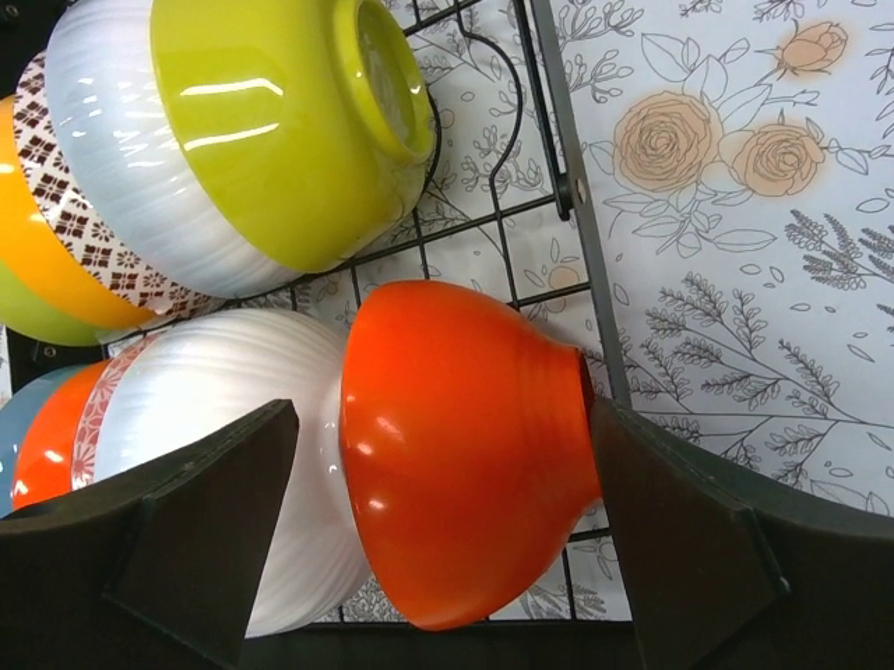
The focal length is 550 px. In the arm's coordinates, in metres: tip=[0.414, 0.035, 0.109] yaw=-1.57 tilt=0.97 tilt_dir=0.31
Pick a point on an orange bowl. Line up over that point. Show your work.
Orange bowl: pixel (461, 461)
Where the gripper would land: (442, 411)
Offset right in the image: about 0.011 m
Offset up in the image: about -0.011 m
Image right, in the arm's axes = (cos(yaw), sin(yaw)) = (cos(-1.57), sin(-1.57)) = (0.001, -1.000)
Image up, in the arm's axes = (-sin(yaw), cos(yaw)) = (1.000, 0.001)
Move = offset right * image right + offset up * image up = 0.011 * (0.001, -1.000) + (-0.011) * (1.000, 0.001) = (-0.011, -0.011) m
New position = tip + move = (0.414, 0.035) + (-0.011, -0.011) = (0.403, 0.024) m
Distance to move = sqrt((-0.011)^2 + (-0.011)^2) = 0.016 m
Already lined up (within 0.02 m)? 0.016 < 0.02, so yes
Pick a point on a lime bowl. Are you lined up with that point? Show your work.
Lime bowl: pixel (280, 140)
Where the gripper would land: (442, 411)
Offset right in the image: about -0.048 m
Offset up in the image: about 0.079 m
Image right, in the arm's axes = (cos(yaw), sin(yaw)) = (cos(-1.57), sin(-1.57)) = (0.001, -1.000)
Image up, in the arm's axes = (-sin(yaw), cos(yaw)) = (1.000, 0.001)
Move = offset right * image right + offset up * image up = -0.048 * (0.001, -1.000) + 0.079 * (1.000, 0.001) = (0.079, 0.048) m
New position = tip + move = (0.414, 0.035) + (0.079, 0.048) = (0.493, 0.083) m
Distance to move = sqrt(0.079^2 + 0.048^2) = 0.092 m
Lined up (within 0.02 m)? 0.092 >= 0.02, so no
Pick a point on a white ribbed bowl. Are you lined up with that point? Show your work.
White ribbed bowl: pixel (224, 370)
Where the gripper would land: (442, 411)
Offset right in the image: about -0.066 m
Offset up in the image: about 0.011 m
Image right, in the arm's axes = (cos(yaw), sin(yaw)) = (cos(-1.57), sin(-1.57)) = (0.001, -1.000)
Image up, in the arm's axes = (-sin(yaw), cos(yaw)) = (1.000, 0.001)
Move = offset right * image right + offset up * image up = -0.066 * (0.001, -1.000) + 0.011 * (1.000, 0.001) = (0.011, 0.066) m
New position = tip + move = (0.414, 0.035) + (0.011, 0.066) = (0.425, 0.101) m
Distance to move = sqrt(0.011^2 + 0.066^2) = 0.067 m
Lined up (within 0.02 m)? 0.067 >= 0.02, so no
